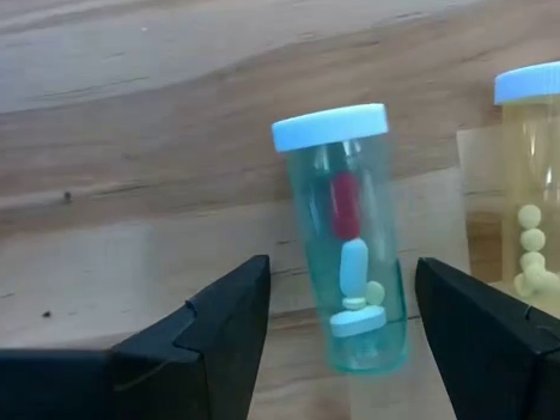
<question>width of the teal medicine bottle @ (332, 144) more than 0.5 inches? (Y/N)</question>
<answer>Y</answer>
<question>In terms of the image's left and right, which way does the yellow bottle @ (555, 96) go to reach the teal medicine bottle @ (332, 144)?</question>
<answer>left</answer>
